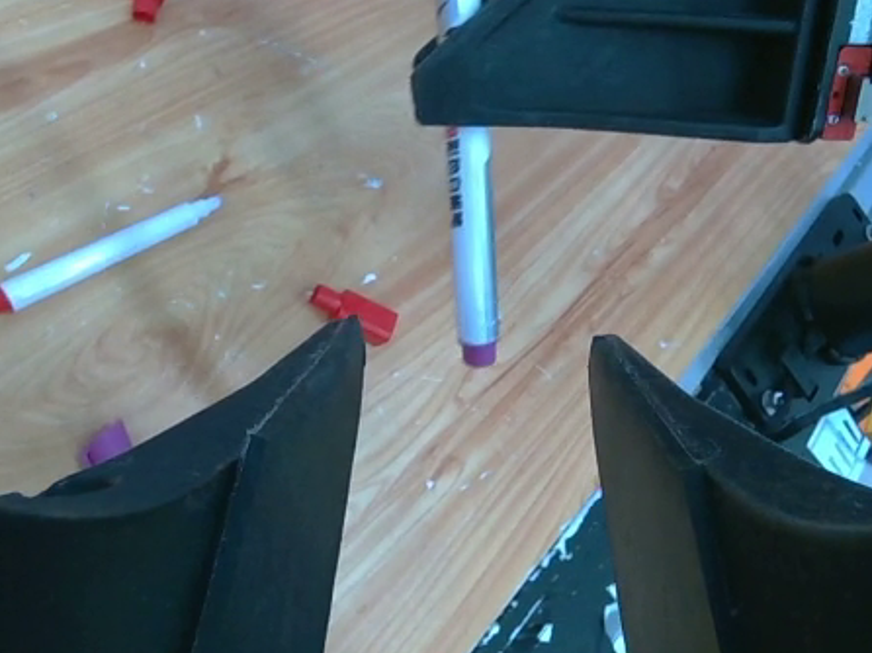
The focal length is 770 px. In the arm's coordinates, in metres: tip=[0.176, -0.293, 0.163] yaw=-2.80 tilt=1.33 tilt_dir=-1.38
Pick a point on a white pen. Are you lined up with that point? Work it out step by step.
White pen: pixel (71, 268)
Spot straight below the gripper: (251, 444)
Offset right in the picture ≈ -0.069 m
Offset up in the picture ≈ 0.047 m
Picture right, in the arm's axes = (cos(yaw), sin(yaw)) = (cos(-2.80), sin(-2.80)) = (-0.942, -0.335)
Picture up, in the arm's axes = (-sin(yaw), cos(yaw)) = (0.335, -0.942)
Move = offset right × picture right + offset up × picture up = -0.069 × (-0.942, -0.335) + 0.047 × (0.335, -0.942) = (0.081, -0.021) m
Goal = tip + move = (0.176, -0.293) + (0.081, -0.021) = (0.257, -0.314) m
Length of the move = √(0.081² + (-0.021)²) = 0.084 m
Lined up (within 0.02 m)? 0.084 ≥ 0.02, so no
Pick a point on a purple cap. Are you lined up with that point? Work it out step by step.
Purple cap: pixel (116, 431)
Spot straight below the gripper: (251, 444)
Offset right in the picture ≈ -0.045 m
Offset up in the picture ≈ -0.002 m
Picture right, in the arm's axes = (cos(yaw), sin(yaw)) = (cos(-2.80), sin(-2.80)) = (-0.942, -0.335)
Picture up, in the arm's axes = (-sin(yaw), cos(yaw)) = (0.335, -0.942)
Move = offset right × picture right + offset up × picture up = -0.045 × (-0.942, -0.335) + (-0.002) × (0.335, -0.942) = (0.042, 0.017) m
Goal = tip + move = (0.176, -0.293) + (0.042, 0.017) = (0.218, -0.276) m
Length of the move = √(0.042² + 0.017²) = 0.045 m
Lined up (within 0.02 m)? 0.045 ≥ 0.02, so no
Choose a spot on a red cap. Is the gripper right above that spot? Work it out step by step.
Red cap: pixel (376, 313)
Spot straight below the gripper: (251, 444)
Offset right in the picture ≈ 0.038 m
Offset up in the picture ≈ 0.052 m
Picture right, in the arm's axes = (cos(yaw), sin(yaw)) = (cos(-2.80), sin(-2.80)) = (-0.942, -0.335)
Picture up, in the arm's axes = (-sin(yaw), cos(yaw)) = (0.335, -0.942)
Move = offset right × picture right + offset up × picture up = 0.038 × (-0.942, -0.335) + 0.052 × (0.335, -0.942) = (-0.018, -0.062) m
Goal = tip + move = (0.176, -0.293) + (-0.018, -0.062) = (0.158, -0.355) m
Length of the move = √((-0.018)² + (-0.062)²) = 0.065 m
Lined up (within 0.02 m)? 0.065 ≥ 0.02, so no
